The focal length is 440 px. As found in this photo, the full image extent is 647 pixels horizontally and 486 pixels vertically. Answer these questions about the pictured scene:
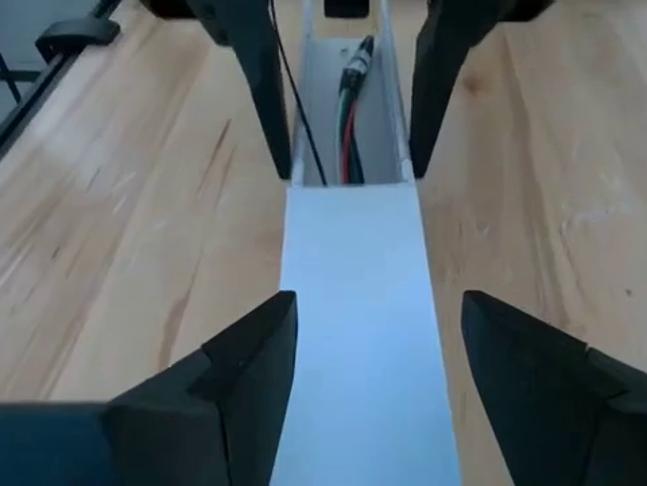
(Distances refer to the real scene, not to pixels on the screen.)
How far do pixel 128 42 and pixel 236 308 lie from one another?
259 millimetres

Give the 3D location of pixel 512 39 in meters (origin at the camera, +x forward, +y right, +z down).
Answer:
(0.315, 0.139, -0.149)

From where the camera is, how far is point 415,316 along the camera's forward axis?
13.5 centimetres

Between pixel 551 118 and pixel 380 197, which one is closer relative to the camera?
pixel 380 197

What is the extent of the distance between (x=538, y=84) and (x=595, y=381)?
27.3cm

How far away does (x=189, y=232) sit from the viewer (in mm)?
226

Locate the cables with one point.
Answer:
[352, 81]

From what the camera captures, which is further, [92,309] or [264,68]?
[92,309]

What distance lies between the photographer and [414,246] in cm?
15.0

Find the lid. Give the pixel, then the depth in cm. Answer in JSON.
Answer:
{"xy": [357, 311], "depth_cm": 13.8}

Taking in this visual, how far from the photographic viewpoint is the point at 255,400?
7.2 centimetres

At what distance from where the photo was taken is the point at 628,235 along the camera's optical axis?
208 mm

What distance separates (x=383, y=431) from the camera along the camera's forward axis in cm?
11.6

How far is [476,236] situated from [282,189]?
104mm

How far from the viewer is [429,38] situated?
0.172 m

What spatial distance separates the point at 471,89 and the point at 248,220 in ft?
0.559

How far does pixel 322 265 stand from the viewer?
0.490ft

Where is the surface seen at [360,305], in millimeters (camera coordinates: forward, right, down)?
(139, 12, 20)
